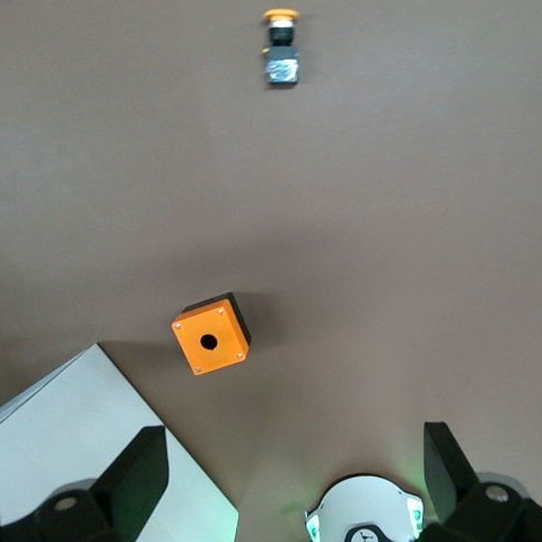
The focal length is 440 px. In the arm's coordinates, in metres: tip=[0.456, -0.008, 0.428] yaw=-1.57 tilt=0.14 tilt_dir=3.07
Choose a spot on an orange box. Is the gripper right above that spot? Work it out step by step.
Orange box: at (210, 330)
Where the gripper would land: (315, 235)
Gap right in the image ≈ -0.133 m
Gap up in the image ≈ -0.106 m
Image right, in the arm's axes = (cos(yaw), sin(yaw)) = (cos(-1.57), sin(-1.57)) = (0.001, -1.000)
Image up, in the arm's axes = (-sin(yaw), cos(yaw)) = (1.000, 0.001)
Move = gap right · image right + gap up · image up = -0.133 · (0.001, -1.000) + (-0.106) · (1.000, 0.001) = (-0.106, 0.133) m
New position = tip + move = (0.456, -0.008) + (-0.106, 0.133) = (0.350, 0.125) m
Distance to move = √((-0.106)² + 0.133²) = 0.170 m
Lined up (within 0.02 m)? 0.170 ≥ 0.02, so no
